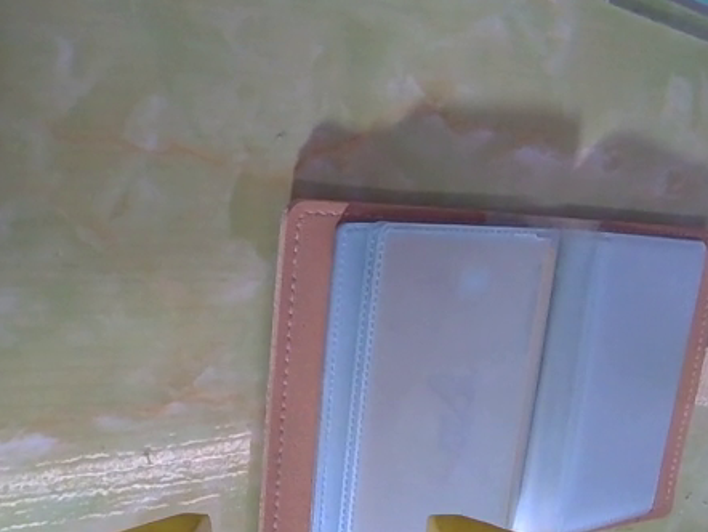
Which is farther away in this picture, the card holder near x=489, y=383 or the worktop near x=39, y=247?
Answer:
The card holder
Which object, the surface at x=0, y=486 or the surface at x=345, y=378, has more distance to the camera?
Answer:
The surface at x=345, y=378
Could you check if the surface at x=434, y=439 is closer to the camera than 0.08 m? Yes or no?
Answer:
No
